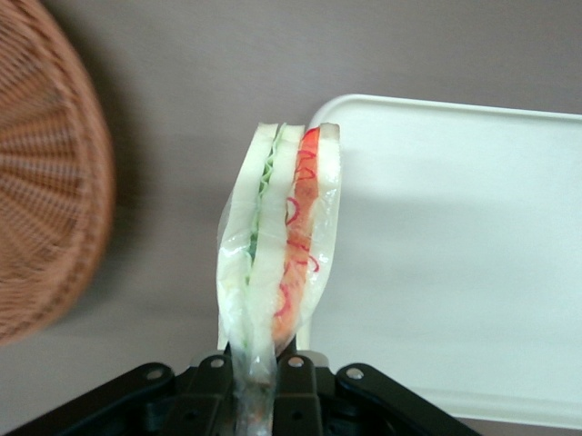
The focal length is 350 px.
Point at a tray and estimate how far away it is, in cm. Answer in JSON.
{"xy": [455, 254], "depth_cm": 29.0}
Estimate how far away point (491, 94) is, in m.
0.259
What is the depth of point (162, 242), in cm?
29.6
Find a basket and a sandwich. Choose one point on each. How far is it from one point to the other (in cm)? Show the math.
Basket: pixel (45, 181), depth ≈ 27.2 cm
Sandwich: pixel (277, 245), depth ≈ 13.7 cm
Offset across the image ≈ 19.0 cm
Depth offset = 27.2 - 13.7 = 13.5 cm
Total distance = sqrt(offset across the image^2 + depth offset^2) = sqrt(19.0^2 + 13.5^2) = 23.3 cm
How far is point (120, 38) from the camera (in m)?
0.258
